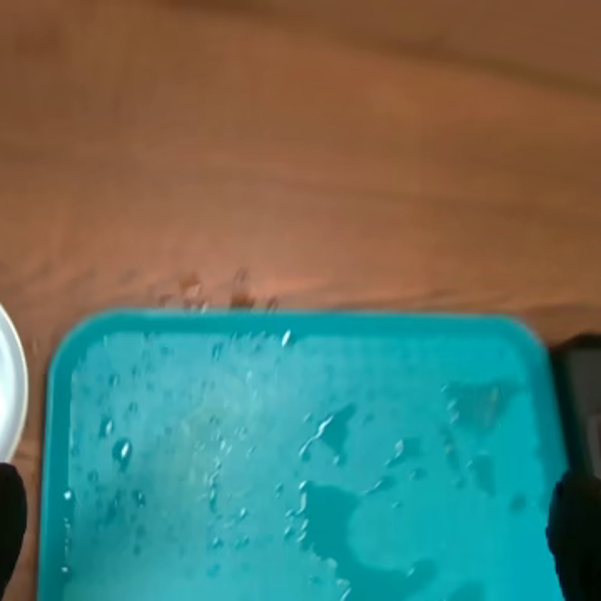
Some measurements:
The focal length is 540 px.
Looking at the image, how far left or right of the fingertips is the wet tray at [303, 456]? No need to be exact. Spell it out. One centimetre right.
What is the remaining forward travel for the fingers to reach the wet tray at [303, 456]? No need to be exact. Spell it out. Twenty-four centimetres.
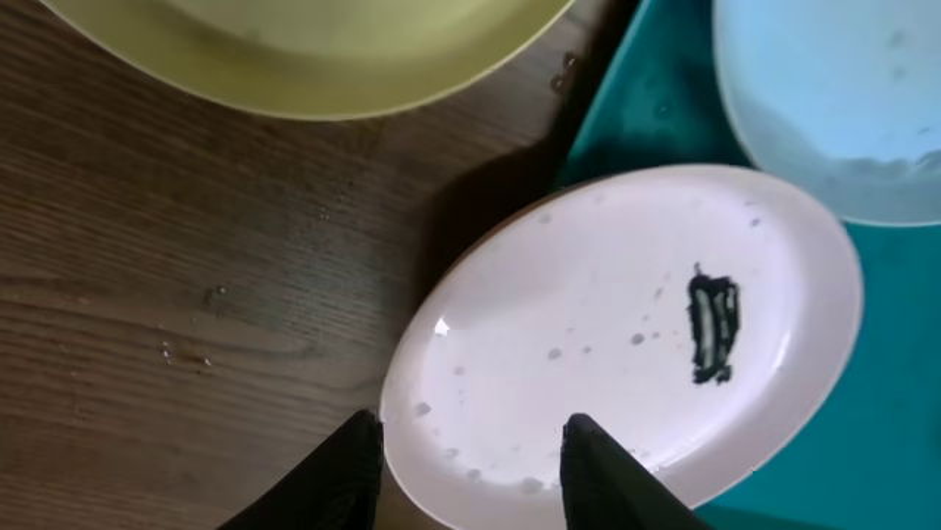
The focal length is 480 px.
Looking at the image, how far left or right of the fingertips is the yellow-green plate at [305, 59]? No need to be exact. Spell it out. Five centimetres left.
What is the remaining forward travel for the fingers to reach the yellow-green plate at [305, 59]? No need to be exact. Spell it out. Nine centimetres.
